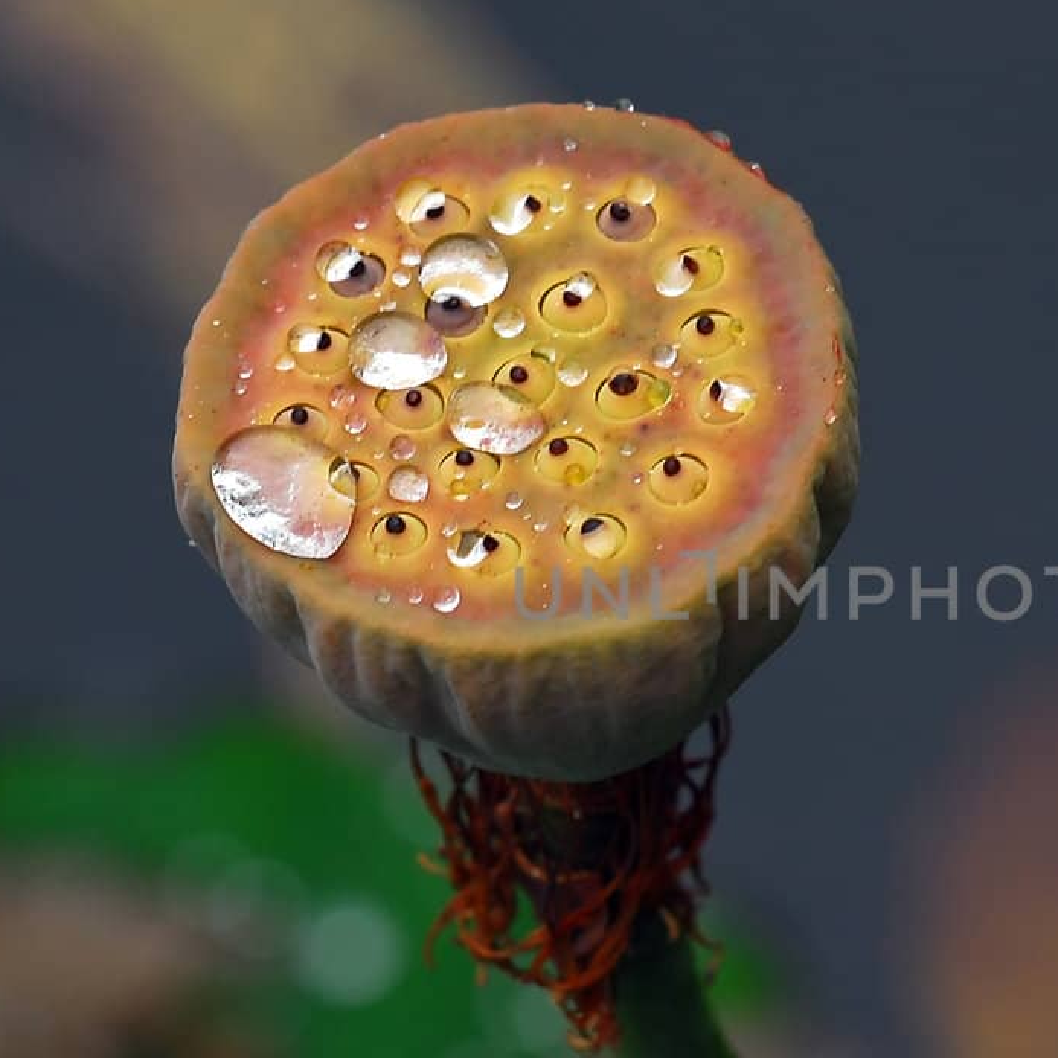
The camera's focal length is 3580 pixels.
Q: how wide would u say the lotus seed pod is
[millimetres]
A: ~80 millimetres
